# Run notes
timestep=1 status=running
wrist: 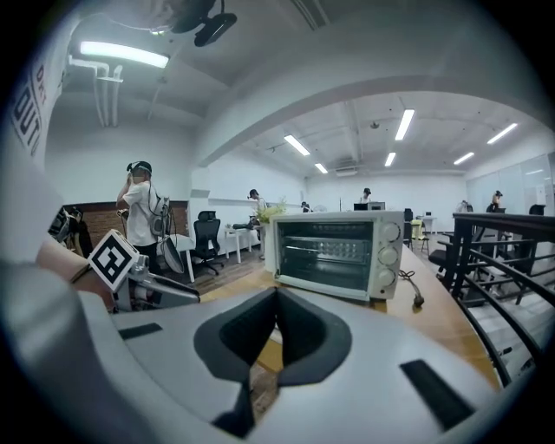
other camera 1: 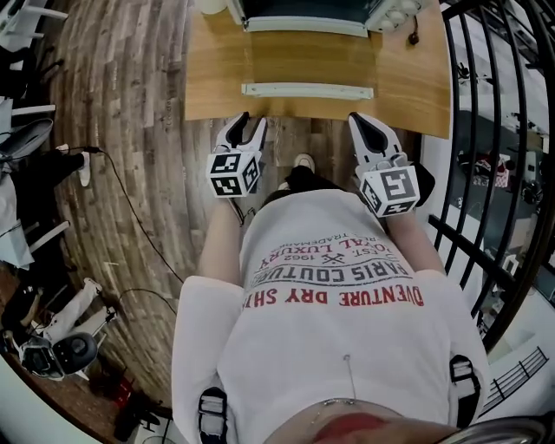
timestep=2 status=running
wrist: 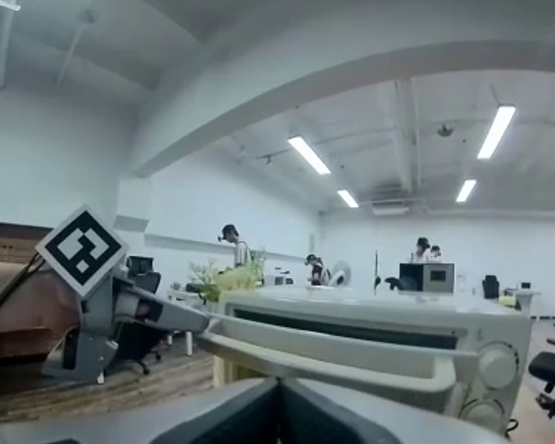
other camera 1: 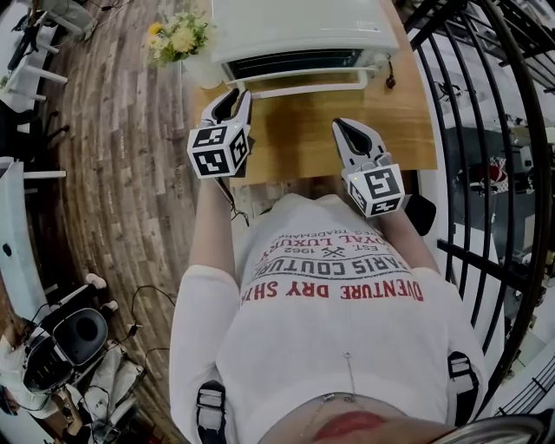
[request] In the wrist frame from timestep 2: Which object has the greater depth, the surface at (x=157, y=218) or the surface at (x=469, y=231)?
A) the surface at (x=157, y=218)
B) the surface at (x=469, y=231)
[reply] B) the surface at (x=469, y=231)
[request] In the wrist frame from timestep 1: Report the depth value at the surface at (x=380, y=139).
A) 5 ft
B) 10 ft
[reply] B) 10 ft
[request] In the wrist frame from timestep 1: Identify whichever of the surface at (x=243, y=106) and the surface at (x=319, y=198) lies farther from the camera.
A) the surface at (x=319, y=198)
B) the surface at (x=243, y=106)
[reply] A) the surface at (x=319, y=198)
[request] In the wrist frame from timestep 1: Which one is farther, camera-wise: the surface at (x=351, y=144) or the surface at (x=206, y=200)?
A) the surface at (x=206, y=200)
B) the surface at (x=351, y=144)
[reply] B) the surface at (x=351, y=144)
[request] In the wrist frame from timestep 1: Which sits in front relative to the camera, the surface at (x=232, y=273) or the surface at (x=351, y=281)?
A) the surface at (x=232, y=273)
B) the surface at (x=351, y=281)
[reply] B) the surface at (x=351, y=281)
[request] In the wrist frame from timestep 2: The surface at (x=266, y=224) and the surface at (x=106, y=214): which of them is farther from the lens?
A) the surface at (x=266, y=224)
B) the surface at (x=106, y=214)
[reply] A) the surface at (x=266, y=224)
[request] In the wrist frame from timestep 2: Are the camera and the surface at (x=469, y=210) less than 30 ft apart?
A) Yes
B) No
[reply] A) Yes
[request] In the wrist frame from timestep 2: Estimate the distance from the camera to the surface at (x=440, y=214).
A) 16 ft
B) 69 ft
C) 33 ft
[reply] A) 16 ft
